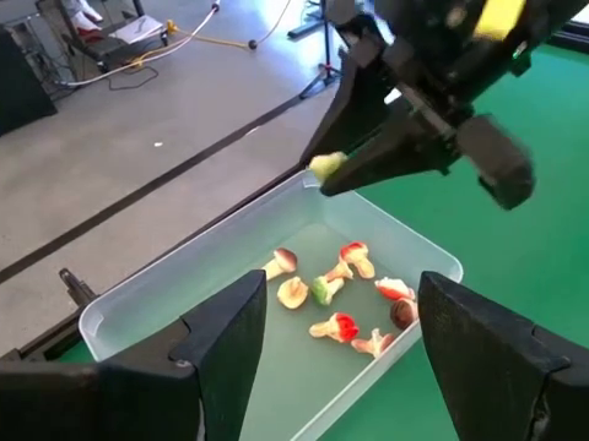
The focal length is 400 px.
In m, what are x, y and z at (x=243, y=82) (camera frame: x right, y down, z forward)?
(-0.306, -0.831, 2.399)

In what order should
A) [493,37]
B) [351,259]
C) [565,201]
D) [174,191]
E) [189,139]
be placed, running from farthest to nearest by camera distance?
[189,139]
[174,191]
[565,201]
[351,259]
[493,37]

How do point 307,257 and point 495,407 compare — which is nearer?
point 495,407

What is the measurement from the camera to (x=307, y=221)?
0.426 metres

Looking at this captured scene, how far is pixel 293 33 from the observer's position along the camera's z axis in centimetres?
268.3

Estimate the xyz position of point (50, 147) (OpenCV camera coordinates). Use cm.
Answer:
(-131.6, -39.5, 215.0)

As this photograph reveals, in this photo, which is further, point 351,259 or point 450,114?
point 351,259

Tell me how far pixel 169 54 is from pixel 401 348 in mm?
2938

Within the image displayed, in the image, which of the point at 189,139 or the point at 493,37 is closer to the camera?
the point at 493,37

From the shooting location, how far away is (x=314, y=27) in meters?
2.714

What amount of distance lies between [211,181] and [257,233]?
147.1 cm

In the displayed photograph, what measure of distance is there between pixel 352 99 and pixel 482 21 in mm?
81

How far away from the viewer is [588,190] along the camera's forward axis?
1.436 feet

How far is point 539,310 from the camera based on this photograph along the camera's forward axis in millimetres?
344

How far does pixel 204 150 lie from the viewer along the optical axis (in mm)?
1983

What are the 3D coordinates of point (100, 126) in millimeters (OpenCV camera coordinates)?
(-1097, -530, 2247)

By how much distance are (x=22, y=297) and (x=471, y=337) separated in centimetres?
175.2

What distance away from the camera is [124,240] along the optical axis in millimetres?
1615

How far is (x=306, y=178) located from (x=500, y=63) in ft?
0.727

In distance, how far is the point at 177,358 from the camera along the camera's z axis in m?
0.063

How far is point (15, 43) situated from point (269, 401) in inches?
106.56

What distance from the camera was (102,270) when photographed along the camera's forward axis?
1515 millimetres

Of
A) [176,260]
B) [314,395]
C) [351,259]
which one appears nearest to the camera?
[314,395]
